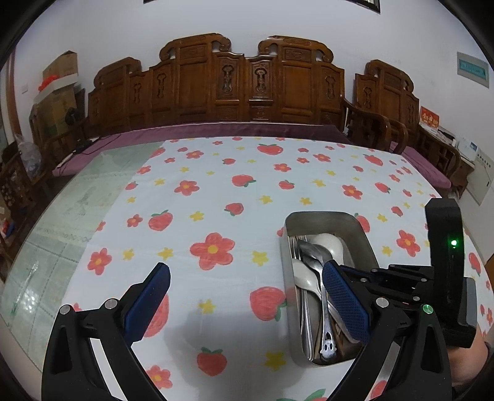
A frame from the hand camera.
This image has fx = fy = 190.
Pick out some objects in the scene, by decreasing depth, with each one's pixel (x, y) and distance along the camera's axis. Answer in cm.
- purple seat cushion: [328, 133], 103.1 cm
- floral tablecloth: [215, 210], 35.2 cm
- white spoon: [333, 244], 26.3 cm
- rectangular metal tray: [358, 254], 24.8 cm
- metal spoon: [326, 255], 24.7 cm
- metal spoon: [311, 257], 24.5 cm
- metal spoon: [305, 279], 22.4 cm
- metal fork: [307, 341], 17.8 cm

